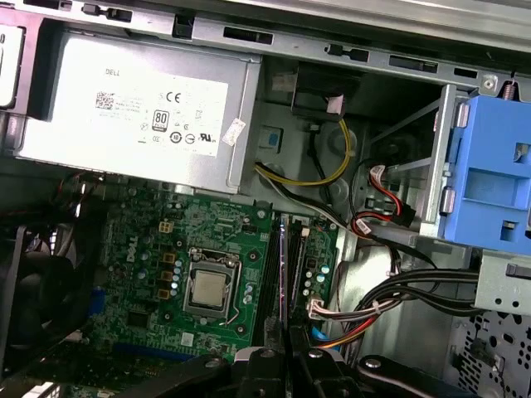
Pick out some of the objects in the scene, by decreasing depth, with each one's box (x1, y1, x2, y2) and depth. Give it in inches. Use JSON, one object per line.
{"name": "green motherboard", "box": [30, 186, 338, 397], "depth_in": 12.9}
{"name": "silver CPU", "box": [183, 260, 237, 319], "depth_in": 12.7}
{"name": "yellow cable", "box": [255, 119, 351, 187], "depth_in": 11.6}
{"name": "black cable bundle", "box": [356, 269, 483, 317], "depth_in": 10.6}
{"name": "black cooling fan", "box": [0, 224, 99, 381], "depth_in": 8.7}
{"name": "blue plastic drive caddy", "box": [444, 96, 531, 255], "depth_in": 6.9}

